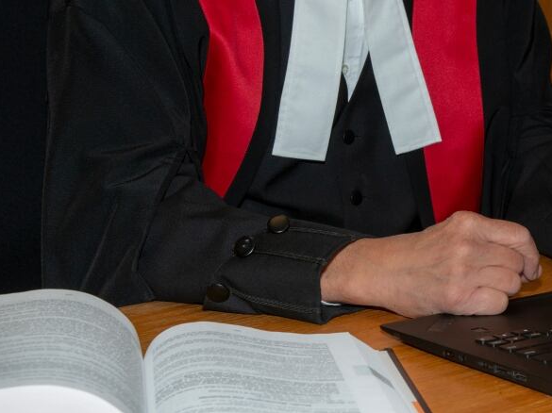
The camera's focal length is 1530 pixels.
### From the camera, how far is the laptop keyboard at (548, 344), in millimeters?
Its depth is about 971 millimeters.

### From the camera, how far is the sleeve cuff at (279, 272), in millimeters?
Its depth is about 1087 millimeters.

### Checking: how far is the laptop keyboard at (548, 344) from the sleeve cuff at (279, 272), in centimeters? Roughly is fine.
I'd say 21 centimeters.

